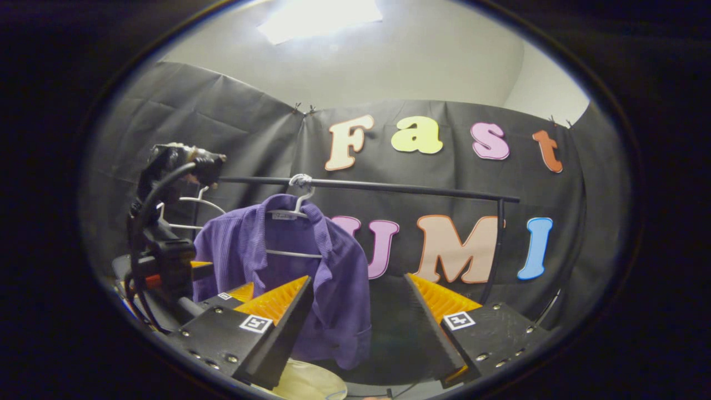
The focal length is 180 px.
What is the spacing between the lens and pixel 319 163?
3.062ft

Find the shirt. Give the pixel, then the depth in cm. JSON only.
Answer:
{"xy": [339, 283], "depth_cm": 38.3}

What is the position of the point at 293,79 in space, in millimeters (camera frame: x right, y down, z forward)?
(-518, -1166, 1032)

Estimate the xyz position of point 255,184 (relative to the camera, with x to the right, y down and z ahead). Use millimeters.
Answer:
(-496, -111, 767)

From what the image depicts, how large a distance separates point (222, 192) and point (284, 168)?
41.0 centimetres

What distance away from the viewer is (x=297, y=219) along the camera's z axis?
35.7 centimetres

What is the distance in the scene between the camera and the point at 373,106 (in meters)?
0.917

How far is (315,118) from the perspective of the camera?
1.082m

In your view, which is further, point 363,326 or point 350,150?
point 350,150

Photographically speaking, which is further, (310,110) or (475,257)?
(310,110)

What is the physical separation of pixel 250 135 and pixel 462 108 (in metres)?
1.145

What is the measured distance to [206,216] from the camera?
0.583m

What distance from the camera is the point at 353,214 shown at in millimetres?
775

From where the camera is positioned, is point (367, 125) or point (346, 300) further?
point (367, 125)

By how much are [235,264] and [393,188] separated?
14.01 inches

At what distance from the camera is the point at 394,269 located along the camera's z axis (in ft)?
2.117

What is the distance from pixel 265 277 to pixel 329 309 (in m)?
0.190

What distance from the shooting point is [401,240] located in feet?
2.169
